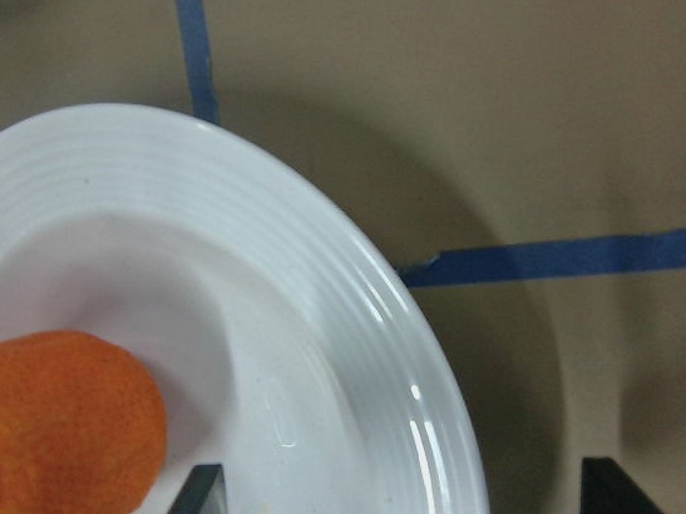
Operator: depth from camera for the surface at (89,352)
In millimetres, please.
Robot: 182
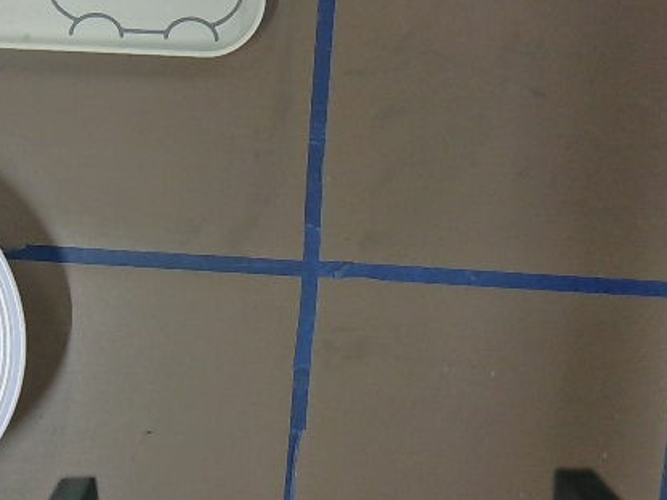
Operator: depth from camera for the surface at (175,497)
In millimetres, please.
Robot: 469
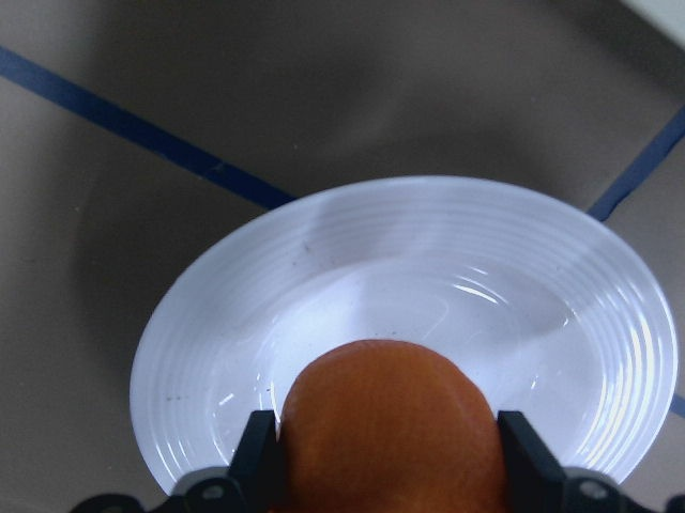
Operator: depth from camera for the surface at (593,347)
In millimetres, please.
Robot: 203
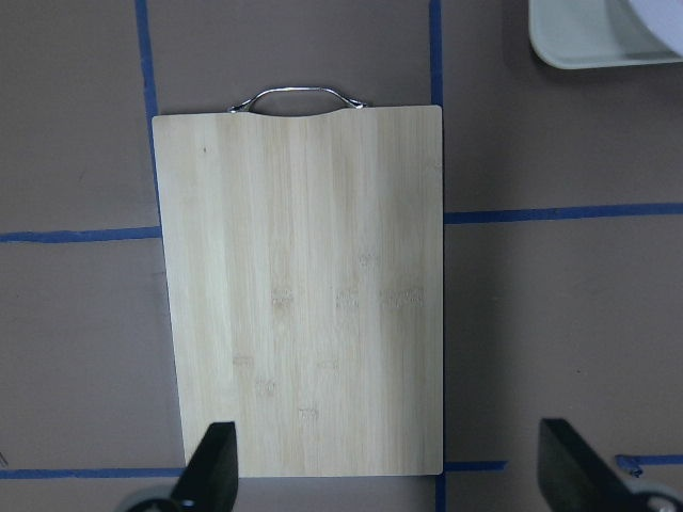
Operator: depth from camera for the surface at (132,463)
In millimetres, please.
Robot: 480
